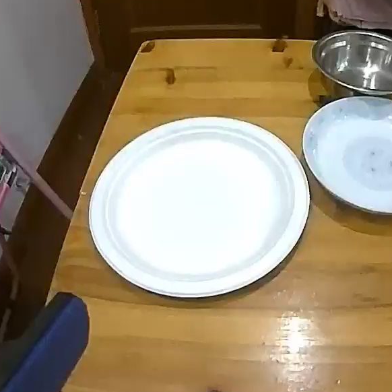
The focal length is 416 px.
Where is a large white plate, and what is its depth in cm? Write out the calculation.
Location: (198, 205)
Edge pixels: (88, 207), (309, 207)
Apparent span = 309 - 88 = 221 px
Physical span ≈ 23.1 cm
Distance from the camera = focal length * physical span / apparent span = 416 * 23.1 / 221 = 43.5 cm
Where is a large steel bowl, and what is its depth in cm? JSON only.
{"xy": [367, 62], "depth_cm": 56.9}
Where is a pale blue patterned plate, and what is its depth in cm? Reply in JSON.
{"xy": [378, 153], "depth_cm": 47.5}
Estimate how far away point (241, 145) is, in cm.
48.0
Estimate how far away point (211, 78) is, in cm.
58.3
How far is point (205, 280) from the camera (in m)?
0.363
